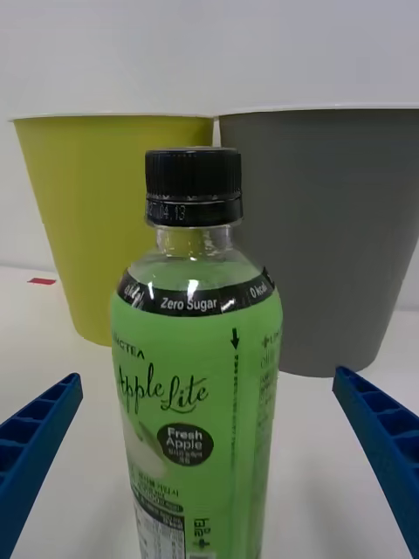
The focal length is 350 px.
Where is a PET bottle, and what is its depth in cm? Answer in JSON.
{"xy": [196, 384], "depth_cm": 10.3}
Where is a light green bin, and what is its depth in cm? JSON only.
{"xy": [104, 231], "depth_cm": 31.0}
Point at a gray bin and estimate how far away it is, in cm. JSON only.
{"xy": [336, 244], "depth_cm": 26.1}
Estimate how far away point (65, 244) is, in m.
0.332
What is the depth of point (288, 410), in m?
0.287
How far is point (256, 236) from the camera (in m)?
0.287
